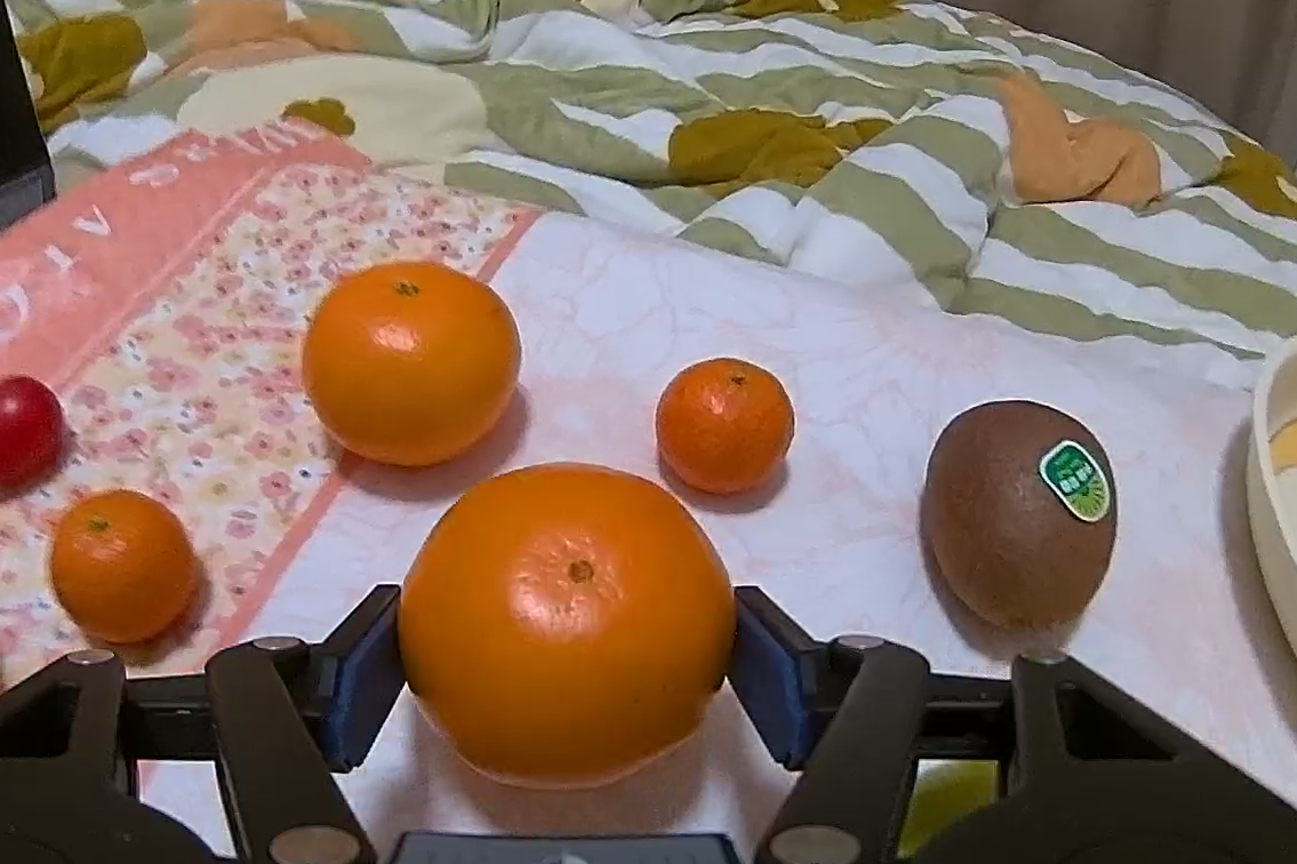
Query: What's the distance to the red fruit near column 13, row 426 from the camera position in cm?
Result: ~20.9 cm
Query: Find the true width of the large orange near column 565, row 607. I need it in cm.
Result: ~4.9 cm
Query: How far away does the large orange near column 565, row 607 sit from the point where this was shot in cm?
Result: ~11.4 cm
